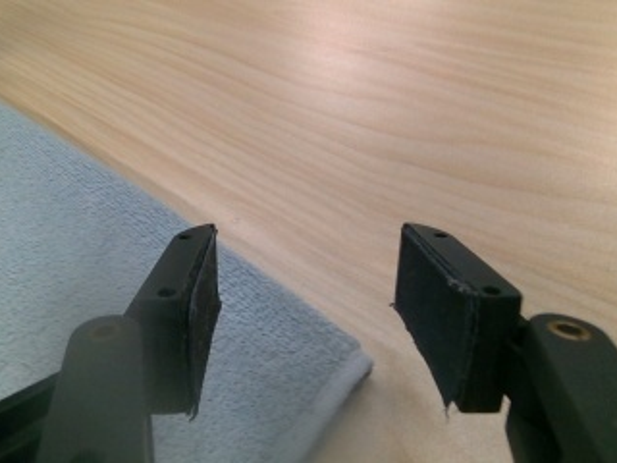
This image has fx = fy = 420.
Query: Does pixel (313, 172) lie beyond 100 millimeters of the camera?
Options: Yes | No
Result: Yes
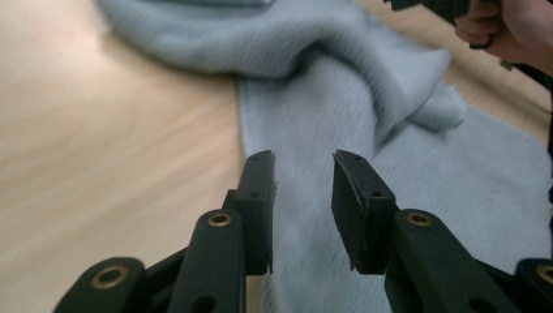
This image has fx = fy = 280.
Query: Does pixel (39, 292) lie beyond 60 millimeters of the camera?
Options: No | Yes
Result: Yes
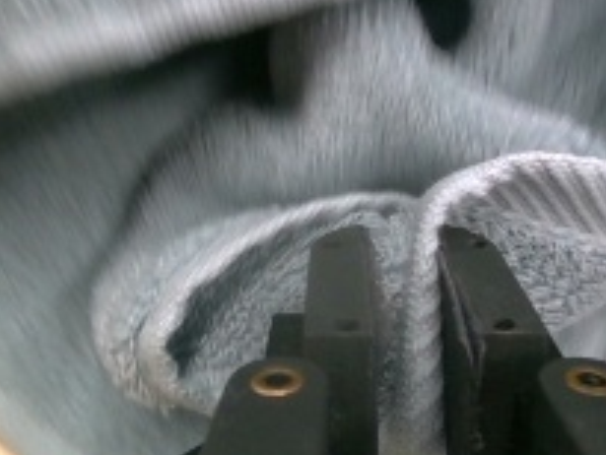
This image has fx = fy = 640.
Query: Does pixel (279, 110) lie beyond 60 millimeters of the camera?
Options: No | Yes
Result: Yes
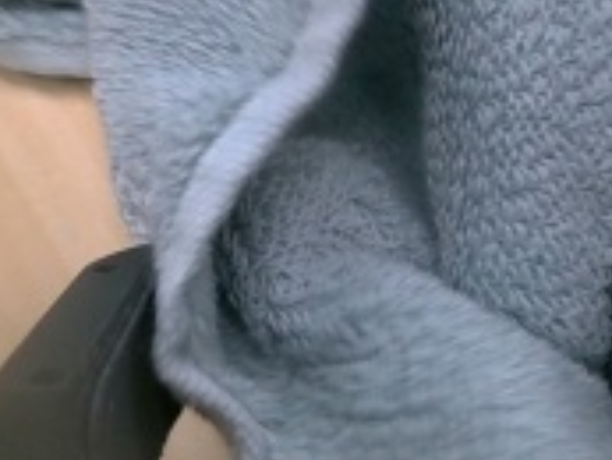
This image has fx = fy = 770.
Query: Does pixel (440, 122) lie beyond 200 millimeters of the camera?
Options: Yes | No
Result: No
